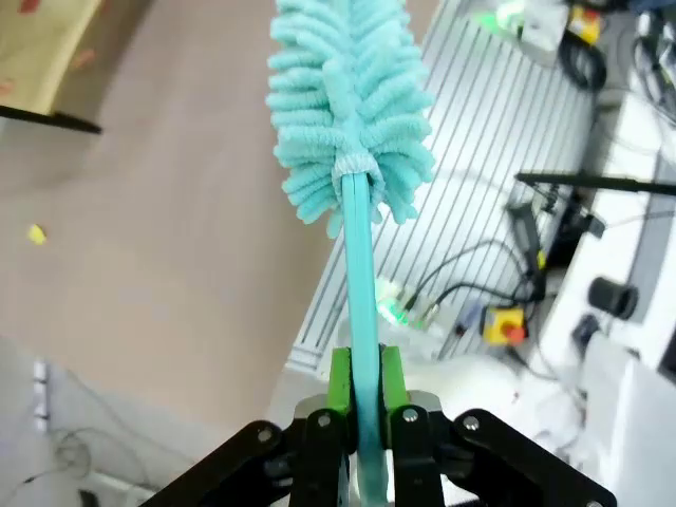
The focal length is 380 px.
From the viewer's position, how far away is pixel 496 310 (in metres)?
0.763

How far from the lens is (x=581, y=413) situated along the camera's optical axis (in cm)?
73.5

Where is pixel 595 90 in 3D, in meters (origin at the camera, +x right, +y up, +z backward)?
(0.633, 0.422, -0.741)

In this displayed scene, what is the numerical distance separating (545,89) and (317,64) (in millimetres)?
833

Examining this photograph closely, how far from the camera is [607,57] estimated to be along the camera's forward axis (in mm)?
727

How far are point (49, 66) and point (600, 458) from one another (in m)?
1.126

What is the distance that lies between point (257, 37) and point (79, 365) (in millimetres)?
598

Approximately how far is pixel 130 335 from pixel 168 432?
4.230 feet

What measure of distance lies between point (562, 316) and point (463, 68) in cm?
55.9

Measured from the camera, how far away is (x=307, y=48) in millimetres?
126

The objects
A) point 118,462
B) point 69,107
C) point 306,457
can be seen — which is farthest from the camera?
point 118,462

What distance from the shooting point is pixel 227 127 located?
0.504 m

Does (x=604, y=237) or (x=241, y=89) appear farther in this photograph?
(x=604, y=237)

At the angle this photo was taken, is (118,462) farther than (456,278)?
Yes

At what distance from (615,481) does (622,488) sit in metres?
0.029

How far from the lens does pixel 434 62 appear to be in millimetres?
679

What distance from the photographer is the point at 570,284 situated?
70.9 cm

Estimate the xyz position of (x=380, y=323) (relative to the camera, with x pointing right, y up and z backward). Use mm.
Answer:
(69, -112, -663)

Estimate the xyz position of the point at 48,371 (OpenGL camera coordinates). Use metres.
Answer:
(-1.368, -0.520, -1.362)

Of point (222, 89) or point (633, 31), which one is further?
point (633, 31)

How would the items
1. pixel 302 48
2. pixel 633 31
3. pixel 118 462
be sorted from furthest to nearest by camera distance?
pixel 118 462
pixel 633 31
pixel 302 48

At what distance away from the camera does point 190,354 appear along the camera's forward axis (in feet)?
1.836

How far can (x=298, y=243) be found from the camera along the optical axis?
1.832 ft
